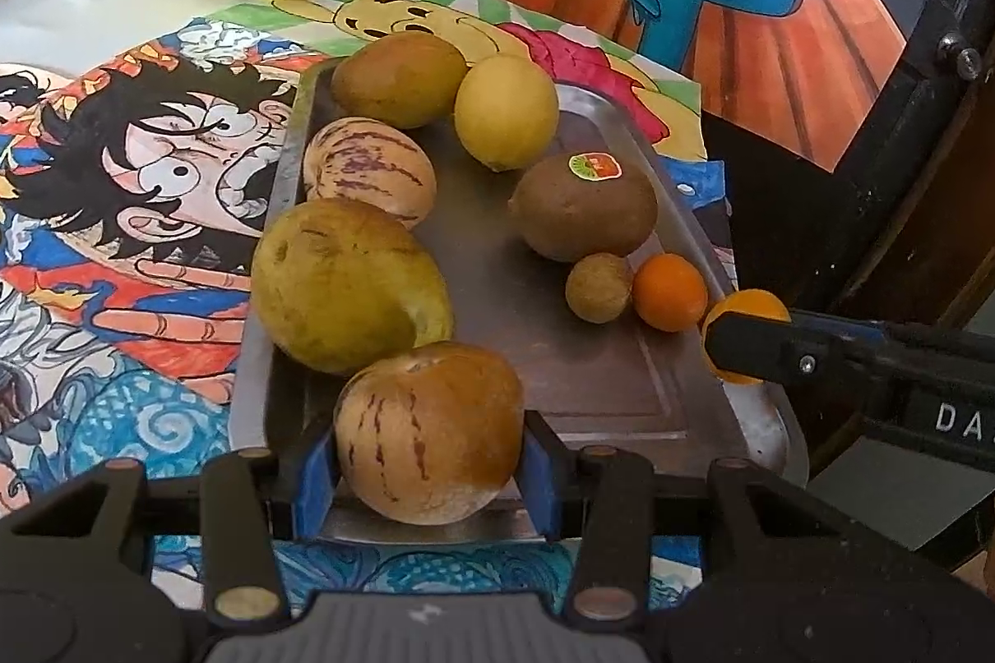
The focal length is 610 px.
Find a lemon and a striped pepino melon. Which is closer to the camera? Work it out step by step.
Lemon: at (506, 111), depth: about 28.8 cm
Striped pepino melon: at (367, 173), depth: about 21.9 cm
Compare the depths: 21.9 < 28.8
Closer to the camera: striped pepino melon
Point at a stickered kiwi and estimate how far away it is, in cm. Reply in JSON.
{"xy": [583, 209], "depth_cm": 23.8}
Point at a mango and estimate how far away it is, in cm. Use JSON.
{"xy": [348, 295], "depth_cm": 16.5}
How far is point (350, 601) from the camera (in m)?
0.060
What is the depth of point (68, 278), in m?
0.198
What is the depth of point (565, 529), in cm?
10.0
